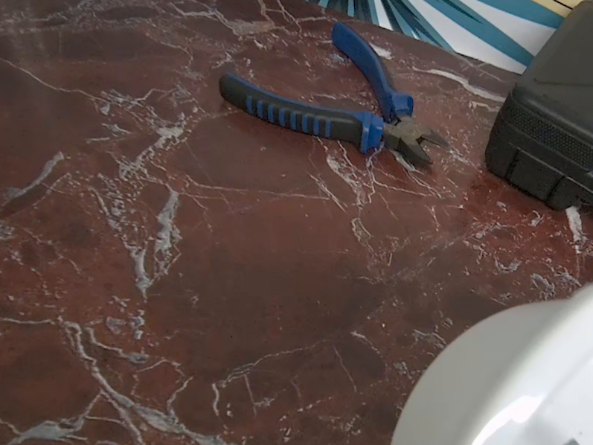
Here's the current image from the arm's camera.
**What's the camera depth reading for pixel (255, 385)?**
approximately 235mm

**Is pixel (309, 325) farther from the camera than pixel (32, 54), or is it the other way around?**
pixel (32, 54)

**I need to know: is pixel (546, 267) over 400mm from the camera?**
no

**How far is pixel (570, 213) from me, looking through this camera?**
approximately 323mm

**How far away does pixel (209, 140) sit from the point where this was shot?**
approximately 339mm

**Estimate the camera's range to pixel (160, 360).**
approximately 241mm

